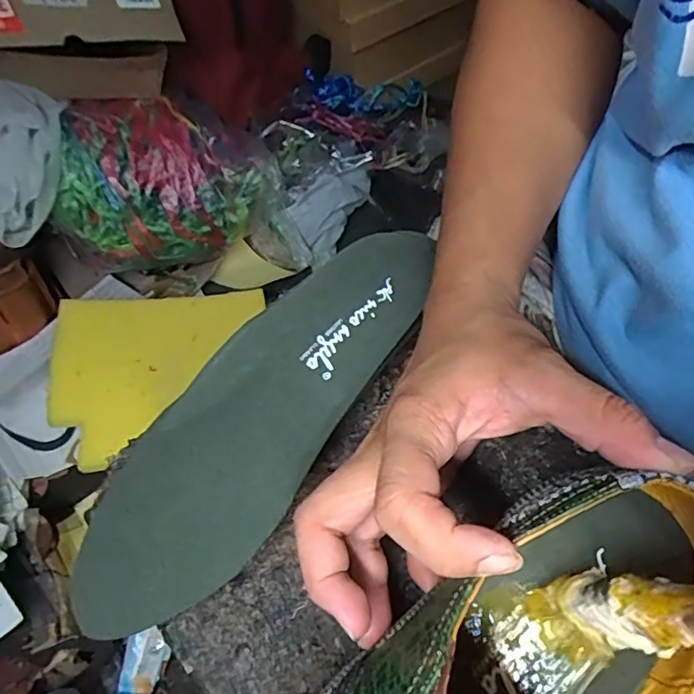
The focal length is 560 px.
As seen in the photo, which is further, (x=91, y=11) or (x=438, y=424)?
(x=91, y=11)

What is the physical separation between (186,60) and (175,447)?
1.925 feet

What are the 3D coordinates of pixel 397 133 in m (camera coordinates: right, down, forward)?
(0.086, -0.355, 0.960)

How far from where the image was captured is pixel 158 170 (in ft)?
2.417

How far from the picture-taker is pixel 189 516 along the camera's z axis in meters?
0.295

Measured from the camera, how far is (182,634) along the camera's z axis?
0.944 ft

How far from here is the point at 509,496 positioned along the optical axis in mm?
283

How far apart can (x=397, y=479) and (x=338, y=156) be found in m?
0.753

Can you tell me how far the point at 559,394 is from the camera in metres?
0.199

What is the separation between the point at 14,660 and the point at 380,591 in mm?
568

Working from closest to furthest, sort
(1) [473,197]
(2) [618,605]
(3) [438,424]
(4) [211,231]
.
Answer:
(2) [618,605]
(3) [438,424]
(1) [473,197]
(4) [211,231]

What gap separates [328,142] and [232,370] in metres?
0.606

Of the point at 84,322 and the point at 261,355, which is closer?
the point at 261,355

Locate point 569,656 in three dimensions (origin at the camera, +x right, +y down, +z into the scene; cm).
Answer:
(8.8, 12.2, 20.7)

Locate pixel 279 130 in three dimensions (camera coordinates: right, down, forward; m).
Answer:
(-0.096, -0.311, 0.839)

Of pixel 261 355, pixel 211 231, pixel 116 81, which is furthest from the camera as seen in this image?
pixel 211 231

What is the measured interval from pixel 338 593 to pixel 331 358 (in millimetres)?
137

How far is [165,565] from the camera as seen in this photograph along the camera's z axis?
0.287m

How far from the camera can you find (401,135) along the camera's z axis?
957mm

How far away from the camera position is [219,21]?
29.25 inches

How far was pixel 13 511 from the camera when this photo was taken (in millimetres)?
664

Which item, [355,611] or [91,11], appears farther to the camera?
[91,11]

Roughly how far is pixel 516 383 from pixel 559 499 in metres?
0.045
